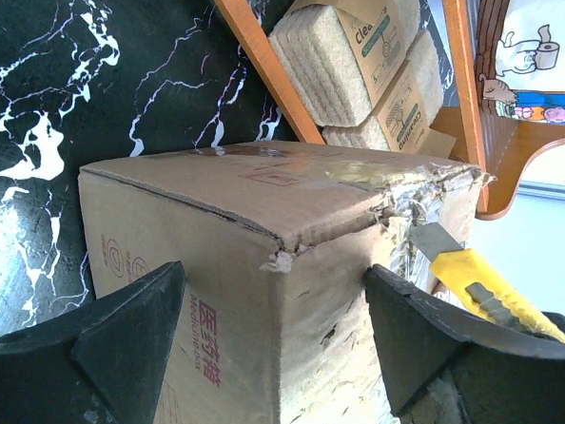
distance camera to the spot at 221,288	13.4 cm.
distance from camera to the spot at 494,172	38.8 cm.
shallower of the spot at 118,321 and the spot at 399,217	The spot at 118,321.
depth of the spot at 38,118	21.4 cm.
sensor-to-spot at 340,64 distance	29.1 cm.
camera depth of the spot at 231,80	30.8 cm.
